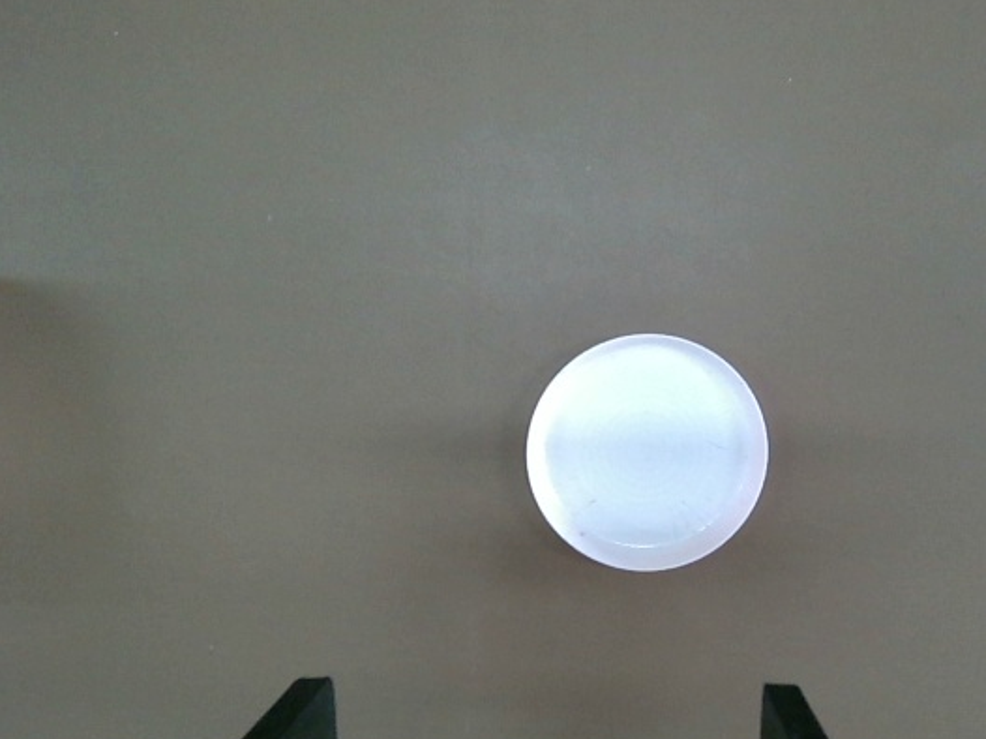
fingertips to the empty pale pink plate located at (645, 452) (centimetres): 41.6
